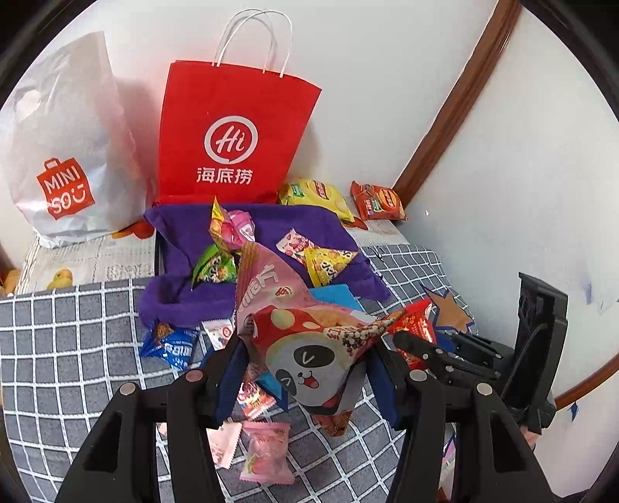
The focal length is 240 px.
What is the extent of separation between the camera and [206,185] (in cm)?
35.8

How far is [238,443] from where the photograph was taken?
0.188 metres

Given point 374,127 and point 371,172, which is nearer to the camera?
point 374,127

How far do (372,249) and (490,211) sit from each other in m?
0.375

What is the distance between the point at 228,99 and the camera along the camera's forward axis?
256 mm

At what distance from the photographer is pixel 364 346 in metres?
0.087

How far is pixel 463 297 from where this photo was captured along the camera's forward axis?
1.944 feet

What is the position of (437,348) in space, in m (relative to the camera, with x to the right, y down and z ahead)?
(0.115, 0.070, 0.178)

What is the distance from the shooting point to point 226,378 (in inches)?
2.96

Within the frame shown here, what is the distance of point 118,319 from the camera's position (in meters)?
0.218

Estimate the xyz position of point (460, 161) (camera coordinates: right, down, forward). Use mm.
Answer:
(456, -317, 539)

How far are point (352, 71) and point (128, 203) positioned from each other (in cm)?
49.2

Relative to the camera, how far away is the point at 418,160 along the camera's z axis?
2.053 ft

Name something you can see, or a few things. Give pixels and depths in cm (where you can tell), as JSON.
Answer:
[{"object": "white wall", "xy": [387, 77], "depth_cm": 39.0}, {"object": "white Miniso bag", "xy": [62, 155]}, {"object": "pink wrapper", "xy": [267, 279], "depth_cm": 11.3}, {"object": "panda-print snack bag", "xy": [310, 360], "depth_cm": 8.8}, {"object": "checked bedspread", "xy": [77, 341]}]

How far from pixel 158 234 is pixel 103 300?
130 millimetres

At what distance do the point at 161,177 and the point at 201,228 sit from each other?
0.372 feet

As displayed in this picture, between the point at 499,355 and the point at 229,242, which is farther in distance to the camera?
the point at 229,242

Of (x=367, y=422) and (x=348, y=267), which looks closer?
(x=367, y=422)
